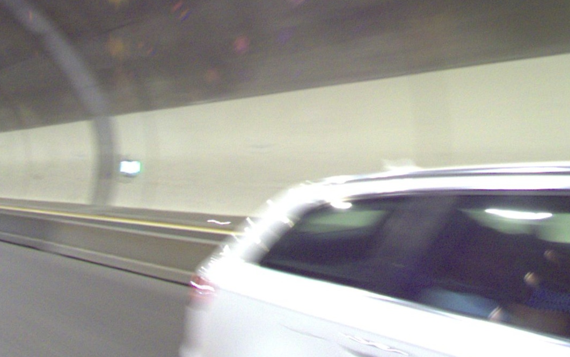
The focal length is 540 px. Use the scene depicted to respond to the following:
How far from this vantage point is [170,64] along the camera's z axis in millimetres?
14987

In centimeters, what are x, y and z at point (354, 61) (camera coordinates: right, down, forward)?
(145, -235, 1091)

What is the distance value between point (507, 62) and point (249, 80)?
6.44m

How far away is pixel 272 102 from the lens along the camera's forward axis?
510 inches

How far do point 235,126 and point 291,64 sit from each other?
9.13 ft

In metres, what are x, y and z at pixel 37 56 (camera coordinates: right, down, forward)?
(-8.65, -4.17, 19.29)

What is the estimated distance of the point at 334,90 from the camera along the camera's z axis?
11.5 m

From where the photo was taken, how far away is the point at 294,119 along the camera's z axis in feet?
41.3

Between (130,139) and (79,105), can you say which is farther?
(79,105)

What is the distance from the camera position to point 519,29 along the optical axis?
8445 millimetres

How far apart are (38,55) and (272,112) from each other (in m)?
10.5

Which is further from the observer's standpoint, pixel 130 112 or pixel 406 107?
pixel 130 112

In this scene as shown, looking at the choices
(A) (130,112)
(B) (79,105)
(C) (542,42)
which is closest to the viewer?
(C) (542,42)

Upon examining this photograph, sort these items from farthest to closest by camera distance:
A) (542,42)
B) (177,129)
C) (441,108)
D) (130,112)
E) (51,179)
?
1. (51,179)
2. (130,112)
3. (177,129)
4. (441,108)
5. (542,42)

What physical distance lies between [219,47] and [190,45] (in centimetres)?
102

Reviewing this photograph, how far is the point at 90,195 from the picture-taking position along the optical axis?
19.7 m

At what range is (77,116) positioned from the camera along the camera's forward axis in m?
20.2

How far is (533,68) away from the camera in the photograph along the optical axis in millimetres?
8546

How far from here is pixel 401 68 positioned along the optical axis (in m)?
10.2

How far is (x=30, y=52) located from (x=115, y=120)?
4.14 metres

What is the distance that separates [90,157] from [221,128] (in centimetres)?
767

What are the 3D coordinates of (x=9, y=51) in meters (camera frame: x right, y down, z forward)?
(-10.05, -4.52, 20.16)

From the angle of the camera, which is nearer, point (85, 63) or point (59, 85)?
point (85, 63)
